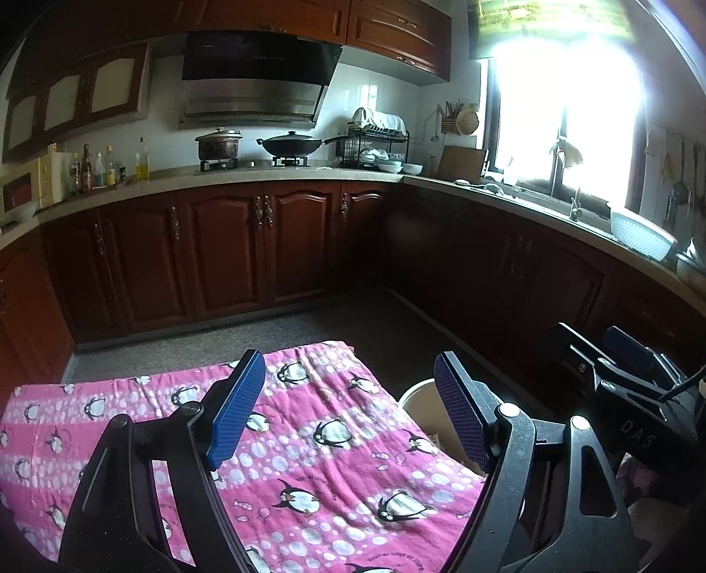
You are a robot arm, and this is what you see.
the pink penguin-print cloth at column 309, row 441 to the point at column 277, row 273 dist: 113.4 centimeters
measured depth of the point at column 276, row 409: 37.1 centimeters
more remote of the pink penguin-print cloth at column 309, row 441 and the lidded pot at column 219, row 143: The lidded pot
